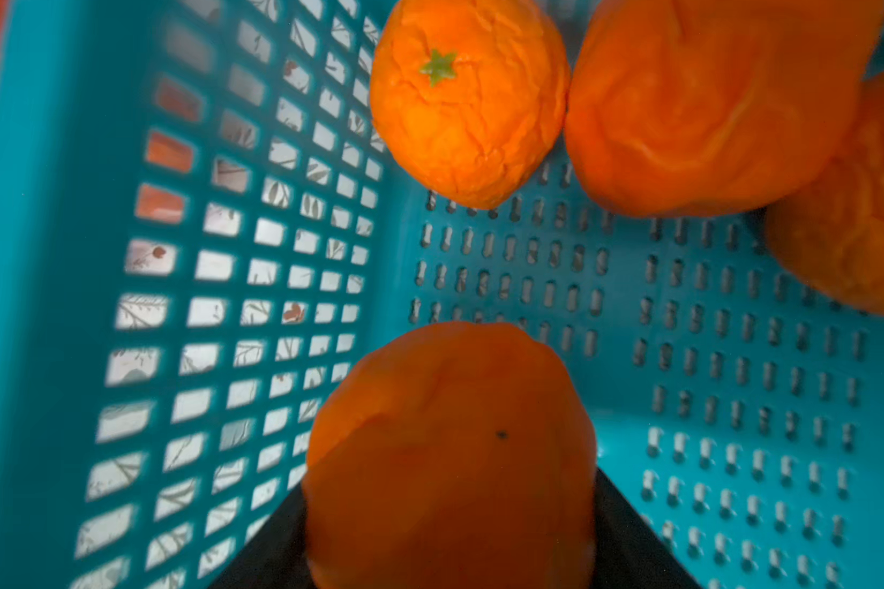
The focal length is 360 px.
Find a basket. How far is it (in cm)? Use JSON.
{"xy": [205, 244], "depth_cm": 8.7}
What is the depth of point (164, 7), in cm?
7.2
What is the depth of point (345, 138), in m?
0.124
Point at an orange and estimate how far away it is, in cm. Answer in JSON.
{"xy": [470, 66], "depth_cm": 10.3}
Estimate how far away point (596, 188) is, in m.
0.113
